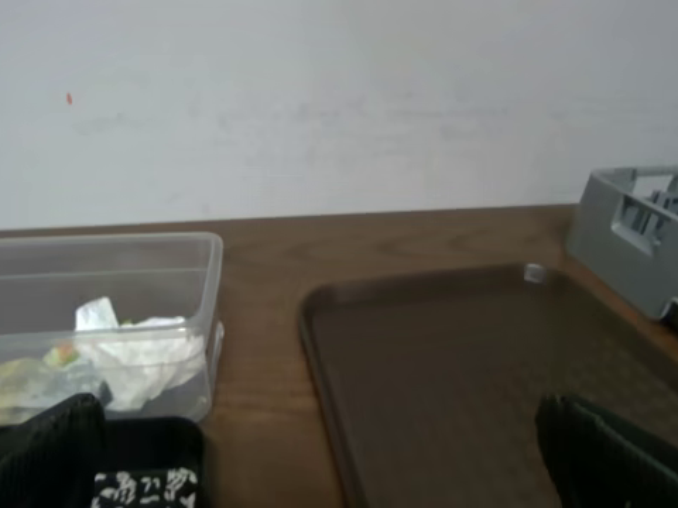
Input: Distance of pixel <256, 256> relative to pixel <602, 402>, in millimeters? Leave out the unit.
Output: 376
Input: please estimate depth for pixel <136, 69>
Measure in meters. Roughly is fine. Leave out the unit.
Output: 0.53
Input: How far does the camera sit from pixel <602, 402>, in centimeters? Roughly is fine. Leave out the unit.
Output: 37
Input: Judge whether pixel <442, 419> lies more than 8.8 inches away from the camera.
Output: Yes
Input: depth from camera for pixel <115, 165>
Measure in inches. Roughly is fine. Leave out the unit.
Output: 23
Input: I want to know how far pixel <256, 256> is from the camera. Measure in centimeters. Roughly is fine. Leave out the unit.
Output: 55
